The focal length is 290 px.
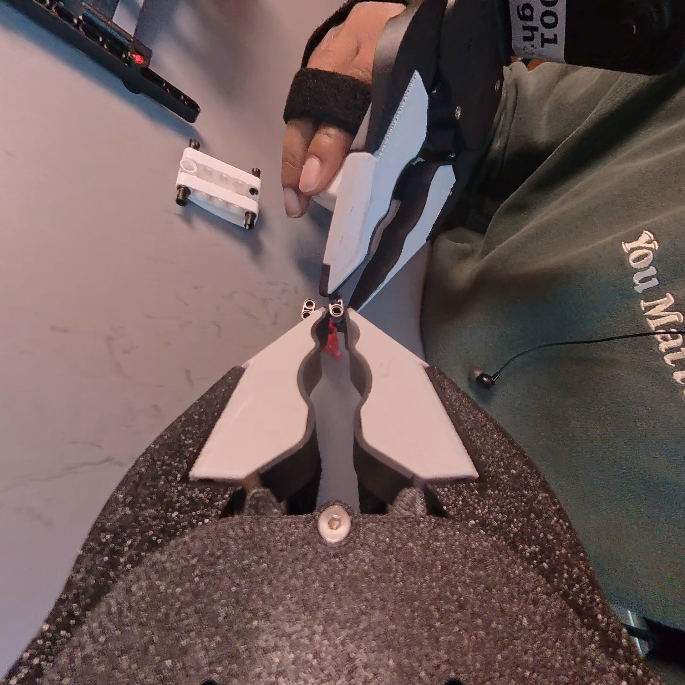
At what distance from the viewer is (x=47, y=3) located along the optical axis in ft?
0.37

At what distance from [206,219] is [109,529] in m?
0.14

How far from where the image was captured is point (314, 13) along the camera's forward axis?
0.945 feet

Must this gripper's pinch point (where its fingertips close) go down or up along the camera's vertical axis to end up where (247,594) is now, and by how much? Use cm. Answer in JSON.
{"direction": "down", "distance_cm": 5.3}

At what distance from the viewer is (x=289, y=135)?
0.15 m

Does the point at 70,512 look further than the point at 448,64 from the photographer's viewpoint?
No

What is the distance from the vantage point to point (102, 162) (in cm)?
12.4

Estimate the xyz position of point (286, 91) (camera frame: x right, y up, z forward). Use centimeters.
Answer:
(-4.4, 19.8, 22.7)

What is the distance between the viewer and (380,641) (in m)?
0.04

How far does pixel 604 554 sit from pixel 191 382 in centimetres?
27.4

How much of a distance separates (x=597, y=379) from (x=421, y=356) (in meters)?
0.13

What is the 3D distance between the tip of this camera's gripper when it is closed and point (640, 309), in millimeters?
212

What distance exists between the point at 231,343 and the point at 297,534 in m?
0.11

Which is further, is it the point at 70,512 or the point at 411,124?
the point at 411,124

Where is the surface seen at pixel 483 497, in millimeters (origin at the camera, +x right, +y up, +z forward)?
(30, -33, 60)

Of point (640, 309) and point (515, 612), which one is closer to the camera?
point (515, 612)

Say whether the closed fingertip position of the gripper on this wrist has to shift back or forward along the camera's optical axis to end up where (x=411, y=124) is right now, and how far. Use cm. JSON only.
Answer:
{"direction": "back", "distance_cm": 2.2}

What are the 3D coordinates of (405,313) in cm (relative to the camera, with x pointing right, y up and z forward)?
(6.1, 2.8, 27.6)

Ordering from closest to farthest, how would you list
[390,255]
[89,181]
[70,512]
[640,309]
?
[70,512] → [89,181] → [390,255] → [640,309]

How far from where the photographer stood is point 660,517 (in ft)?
0.57

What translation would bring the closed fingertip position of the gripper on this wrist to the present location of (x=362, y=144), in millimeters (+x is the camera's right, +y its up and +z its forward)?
(9, 72, -27)

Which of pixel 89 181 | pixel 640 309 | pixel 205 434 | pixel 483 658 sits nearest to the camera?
pixel 483 658

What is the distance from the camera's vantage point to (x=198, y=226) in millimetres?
148

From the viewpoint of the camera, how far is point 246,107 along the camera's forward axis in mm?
192

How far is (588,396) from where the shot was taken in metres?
0.22

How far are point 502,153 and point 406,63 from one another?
11.04 inches

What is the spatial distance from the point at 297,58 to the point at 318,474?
1.089ft
